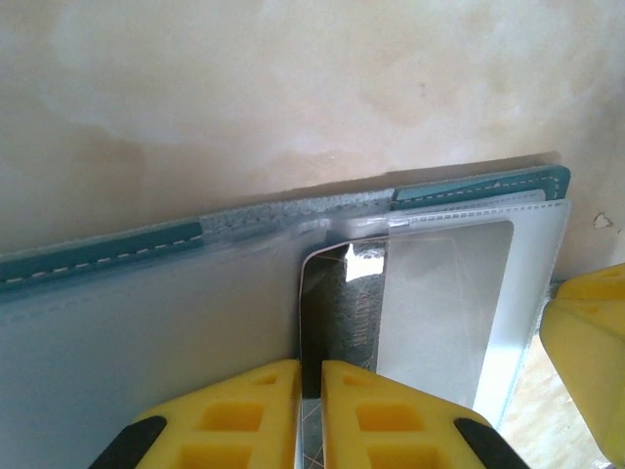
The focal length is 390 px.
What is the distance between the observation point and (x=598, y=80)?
0.101 metres

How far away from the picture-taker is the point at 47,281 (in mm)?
63

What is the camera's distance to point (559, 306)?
0.364 ft

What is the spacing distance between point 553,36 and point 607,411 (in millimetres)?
91

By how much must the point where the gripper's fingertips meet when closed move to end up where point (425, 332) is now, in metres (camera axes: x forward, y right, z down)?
(0.010, 0.031, -0.009)

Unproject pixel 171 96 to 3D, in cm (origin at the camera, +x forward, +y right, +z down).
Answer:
(6.3, -2.2, -2.3)

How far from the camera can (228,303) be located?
7.8 centimetres

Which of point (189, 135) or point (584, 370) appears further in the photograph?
point (584, 370)

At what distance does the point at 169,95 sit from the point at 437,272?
2.85 inches

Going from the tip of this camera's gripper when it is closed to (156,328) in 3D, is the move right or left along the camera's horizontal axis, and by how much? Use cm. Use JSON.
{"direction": "left", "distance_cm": 3.0}

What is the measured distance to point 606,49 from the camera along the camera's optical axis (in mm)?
98

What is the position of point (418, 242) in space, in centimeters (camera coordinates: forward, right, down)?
(9.0, 2.6, 0.1)

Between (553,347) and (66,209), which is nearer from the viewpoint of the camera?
(66,209)

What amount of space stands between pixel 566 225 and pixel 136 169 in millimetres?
125

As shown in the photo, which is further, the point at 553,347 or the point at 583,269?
the point at 583,269

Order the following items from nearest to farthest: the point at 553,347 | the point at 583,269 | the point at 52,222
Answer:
the point at 52,222, the point at 553,347, the point at 583,269

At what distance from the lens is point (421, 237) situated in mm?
90

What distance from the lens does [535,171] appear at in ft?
0.334

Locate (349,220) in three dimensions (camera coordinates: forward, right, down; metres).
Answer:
(0.082, 0.009, -0.004)

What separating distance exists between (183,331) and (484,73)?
0.086 m

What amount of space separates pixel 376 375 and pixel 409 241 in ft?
0.101

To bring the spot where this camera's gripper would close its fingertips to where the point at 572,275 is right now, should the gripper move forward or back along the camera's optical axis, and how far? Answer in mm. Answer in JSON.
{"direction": "forward", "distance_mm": 42}

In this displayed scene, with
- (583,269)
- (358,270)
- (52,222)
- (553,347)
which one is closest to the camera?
(52,222)

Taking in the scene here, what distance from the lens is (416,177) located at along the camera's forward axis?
0.295 ft

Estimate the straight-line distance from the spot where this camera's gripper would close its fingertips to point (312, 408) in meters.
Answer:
0.009

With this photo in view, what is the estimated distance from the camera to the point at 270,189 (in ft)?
0.251

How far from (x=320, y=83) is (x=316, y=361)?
2.42 inches
